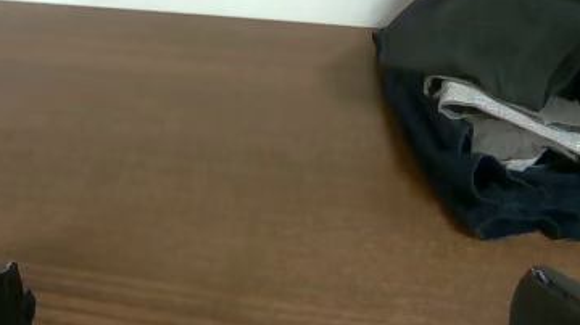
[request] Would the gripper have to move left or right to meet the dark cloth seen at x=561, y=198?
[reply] Right
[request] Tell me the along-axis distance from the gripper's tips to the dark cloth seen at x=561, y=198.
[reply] About 8.4 in
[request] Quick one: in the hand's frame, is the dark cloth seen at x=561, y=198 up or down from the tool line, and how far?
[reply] Down 5.1 in
